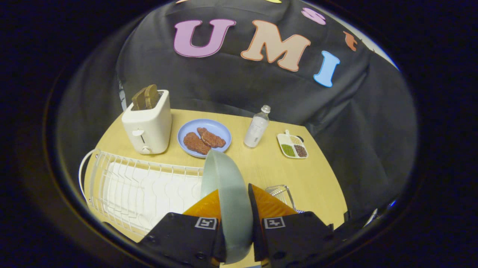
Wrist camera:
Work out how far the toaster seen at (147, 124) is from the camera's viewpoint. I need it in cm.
~26 cm.
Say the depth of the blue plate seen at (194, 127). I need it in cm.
~48 cm.
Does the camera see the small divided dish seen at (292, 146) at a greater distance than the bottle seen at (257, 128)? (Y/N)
Y.
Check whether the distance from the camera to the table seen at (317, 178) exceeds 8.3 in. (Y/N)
Y.
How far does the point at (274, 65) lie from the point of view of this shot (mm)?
~535 mm.
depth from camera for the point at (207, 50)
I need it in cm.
~44 cm.
